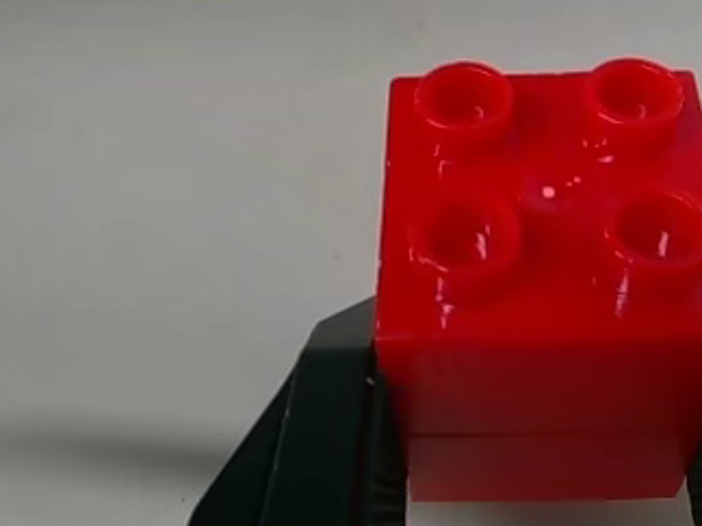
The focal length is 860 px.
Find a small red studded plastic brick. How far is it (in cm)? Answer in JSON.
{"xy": [562, 295], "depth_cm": 7.3}
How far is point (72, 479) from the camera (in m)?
0.11
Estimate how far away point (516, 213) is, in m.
0.08
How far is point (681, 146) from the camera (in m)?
0.08
